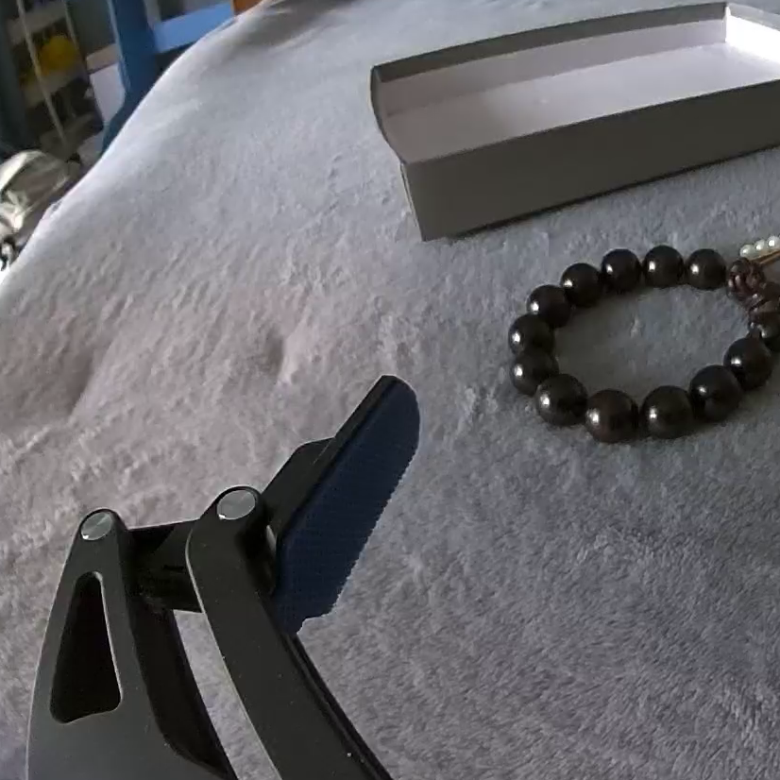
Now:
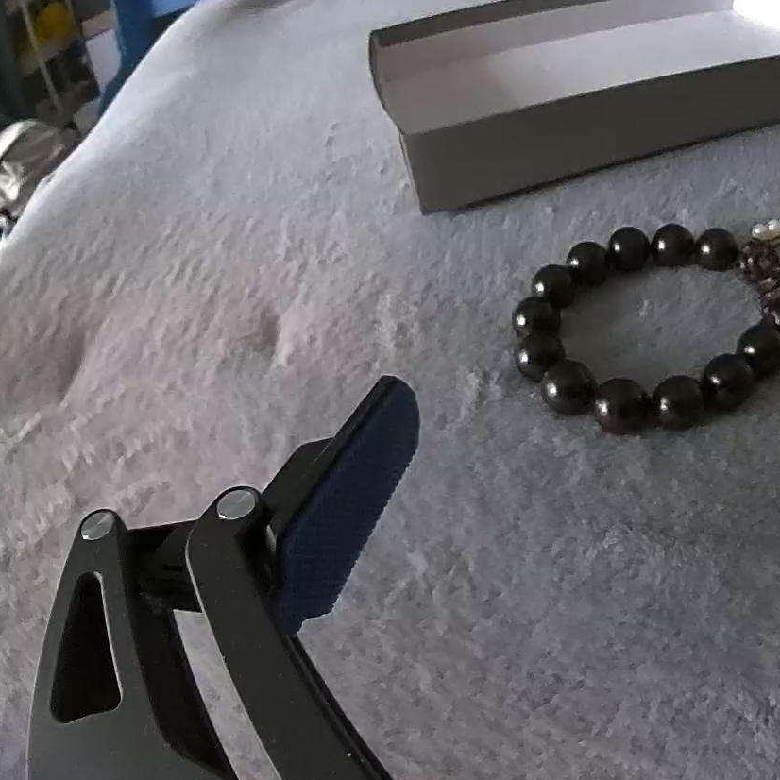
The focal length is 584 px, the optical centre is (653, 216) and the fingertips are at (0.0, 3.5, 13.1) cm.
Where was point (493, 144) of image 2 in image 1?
[491, 171]
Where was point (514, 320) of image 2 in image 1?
[510, 338]
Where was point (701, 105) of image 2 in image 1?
[694, 132]
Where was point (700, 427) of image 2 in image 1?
[688, 436]
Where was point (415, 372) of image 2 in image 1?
[416, 387]
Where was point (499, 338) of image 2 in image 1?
[496, 356]
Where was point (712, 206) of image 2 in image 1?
[704, 229]
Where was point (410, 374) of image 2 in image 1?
[410, 382]
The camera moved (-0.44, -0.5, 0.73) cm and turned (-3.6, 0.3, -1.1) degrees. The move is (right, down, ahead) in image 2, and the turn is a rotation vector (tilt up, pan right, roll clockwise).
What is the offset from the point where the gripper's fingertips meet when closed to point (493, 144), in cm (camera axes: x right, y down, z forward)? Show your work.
Same point in image 1: (491, 171)
Lens distortion: too large to triangulate
Estimated depth ≈ 21.6 cm
Right of the camera ≈ -6.1 cm
Down from the camera ≈ -2.8 cm
From the fingertips = (right, down, depth) - fingertips = (-6.1, -2.8, 21.6) - (0.0, 3.5, 13.1) = (-6.1, -6.3, 8.5) cm
Would the fingertips close on that exact spot? no
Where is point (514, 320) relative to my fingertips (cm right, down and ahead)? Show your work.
Same point in image 1: (510, 338)
Lens distortion: small
With the camera's turn undone = (510, 338) rotated by (3.6, -0.3, 1.1) degrees = (506, 298)
Disparity in y = 298 - 320 = -22 px
Pixels from centre = 298 - 216 = 82 px
Depth = (focal length * move down - pixels from centre * move ahead) / disparity = (584 * (-0.5) - 82 * 0.73) / (-22) = (-292 - 59.86) / (-22) = -351.86 / (-22) = 16.0 cm
Right of the camera ≈ -3.9 cm
Down from the camera ≈ 3.0 cm
From the fingertips = (right, down, depth) - fingertips = (-3.9, 3.0, 16.0) - (0.0, 3.5, 13.1) = (-3.9, -0.5, 2.9) cm
Would the fingertips close on that exact spot? no
